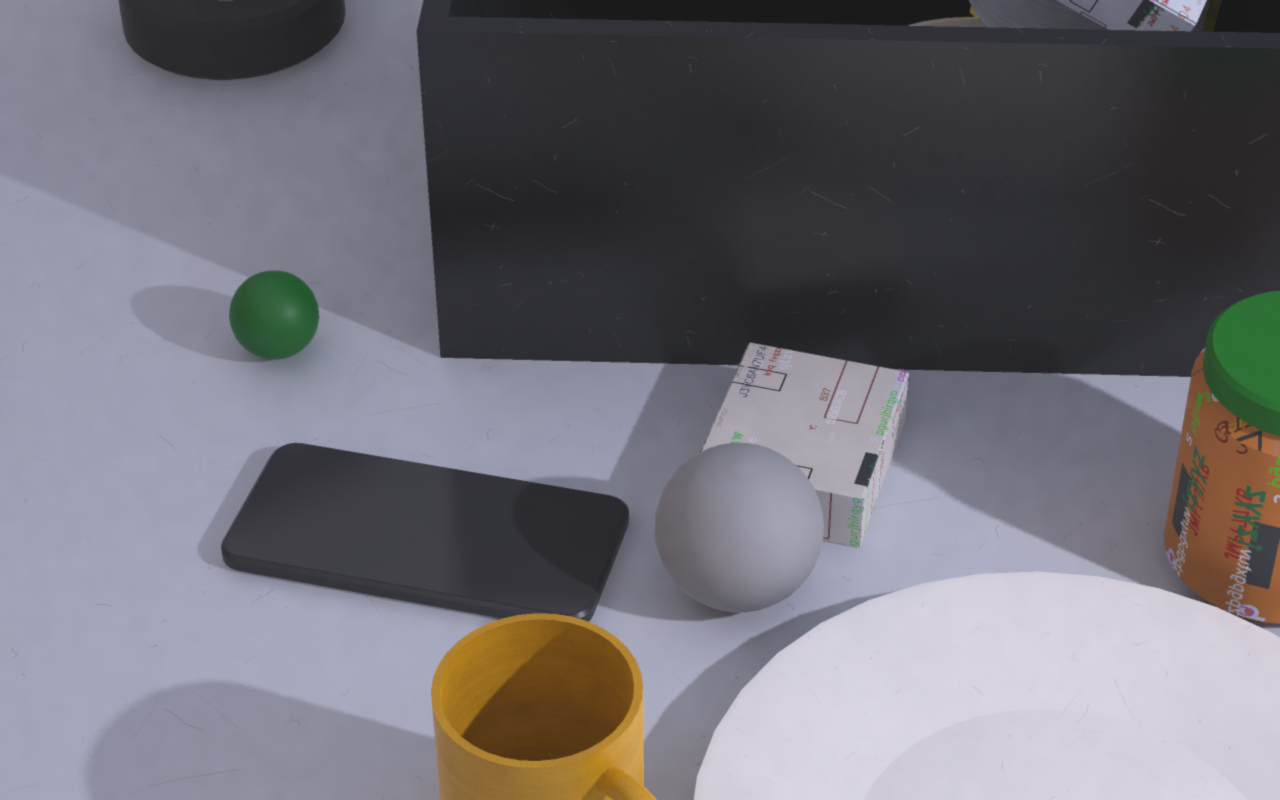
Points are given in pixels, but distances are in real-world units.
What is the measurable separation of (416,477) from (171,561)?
0.107 m

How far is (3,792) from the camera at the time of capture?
931 mm

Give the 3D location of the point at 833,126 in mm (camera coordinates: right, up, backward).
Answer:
(80, 113, -1038)

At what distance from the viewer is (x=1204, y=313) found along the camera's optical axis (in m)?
1.090

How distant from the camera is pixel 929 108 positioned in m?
1.030

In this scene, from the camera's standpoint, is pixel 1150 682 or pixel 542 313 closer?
pixel 1150 682

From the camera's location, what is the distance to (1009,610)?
0.976m

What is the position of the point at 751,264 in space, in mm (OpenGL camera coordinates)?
(48, 59, -1085)

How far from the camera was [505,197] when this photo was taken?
1069 mm

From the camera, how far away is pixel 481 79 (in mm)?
1031

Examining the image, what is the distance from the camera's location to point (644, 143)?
41.25 inches

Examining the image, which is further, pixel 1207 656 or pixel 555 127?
pixel 555 127

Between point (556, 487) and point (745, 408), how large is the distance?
0.086m

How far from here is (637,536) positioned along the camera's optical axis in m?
1.036

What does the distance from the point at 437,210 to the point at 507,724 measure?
0.857 feet

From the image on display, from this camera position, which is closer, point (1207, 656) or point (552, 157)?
point (1207, 656)

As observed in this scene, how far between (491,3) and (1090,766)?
48.0 cm
